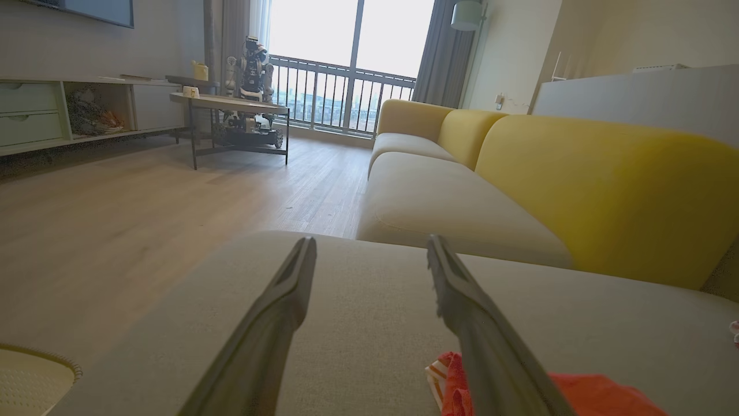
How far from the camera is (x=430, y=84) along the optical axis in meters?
3.535

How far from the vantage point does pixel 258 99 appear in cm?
269.0

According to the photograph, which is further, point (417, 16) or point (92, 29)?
point (417, 16)

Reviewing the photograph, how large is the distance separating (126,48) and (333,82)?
7.473 feet

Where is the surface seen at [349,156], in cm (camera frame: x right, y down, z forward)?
(-23.0, -69.6, 309.9)

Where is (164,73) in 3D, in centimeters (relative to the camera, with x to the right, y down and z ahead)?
(-191.7, -137.2, 254.6)

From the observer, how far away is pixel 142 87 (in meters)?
1.971

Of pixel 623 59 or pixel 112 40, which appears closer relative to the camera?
pixel 623 59

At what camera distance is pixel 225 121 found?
2782 millimetres

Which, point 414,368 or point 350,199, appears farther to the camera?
point 350,199

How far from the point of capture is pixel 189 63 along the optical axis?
9.295ft

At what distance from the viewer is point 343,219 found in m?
1.552

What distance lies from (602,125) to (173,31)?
340.4 cm

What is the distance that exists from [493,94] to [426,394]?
8.937ft

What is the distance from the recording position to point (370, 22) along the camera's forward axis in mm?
3541

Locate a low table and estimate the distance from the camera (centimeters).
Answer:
(231, 104), 188.0 centimeters

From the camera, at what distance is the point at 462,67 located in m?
3.419

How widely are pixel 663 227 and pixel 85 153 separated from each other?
2.978m
